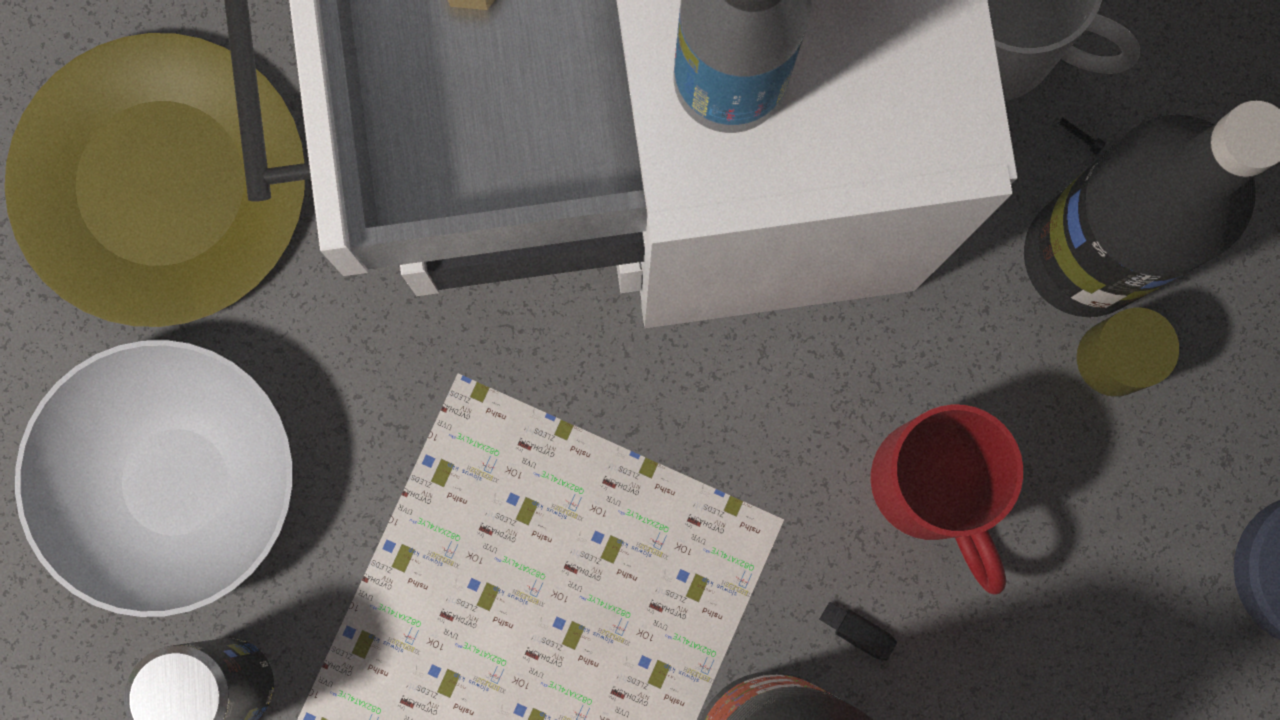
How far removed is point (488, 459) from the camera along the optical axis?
3.599 feet

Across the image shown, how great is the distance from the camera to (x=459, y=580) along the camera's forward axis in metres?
1.088

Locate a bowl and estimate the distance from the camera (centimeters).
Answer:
(153,478), 109.0 centimeters

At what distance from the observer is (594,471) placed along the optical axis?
1097 millimetres

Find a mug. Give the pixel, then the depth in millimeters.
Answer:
(951,483), 1094 millimeters

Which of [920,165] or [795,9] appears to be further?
[920,165]

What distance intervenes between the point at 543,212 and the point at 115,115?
1.242ft

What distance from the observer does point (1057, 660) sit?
1086mm

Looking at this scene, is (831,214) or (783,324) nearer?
(831,214)

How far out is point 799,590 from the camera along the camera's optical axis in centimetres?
109.0

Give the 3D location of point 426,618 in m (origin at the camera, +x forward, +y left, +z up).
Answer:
(1.086, 0.124, -0.150)

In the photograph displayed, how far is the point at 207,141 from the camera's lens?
3.654 ft

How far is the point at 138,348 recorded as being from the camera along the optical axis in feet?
3.446

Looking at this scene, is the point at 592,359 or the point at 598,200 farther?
the point at 592,359

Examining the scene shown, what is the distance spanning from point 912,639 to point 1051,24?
377 mm

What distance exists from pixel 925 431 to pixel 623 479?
0.179m

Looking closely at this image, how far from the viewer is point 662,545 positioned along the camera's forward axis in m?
1.092

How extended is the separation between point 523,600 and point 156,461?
0.751 ft

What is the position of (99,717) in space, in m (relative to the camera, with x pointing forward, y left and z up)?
(1.078, 0.311, -0.206)
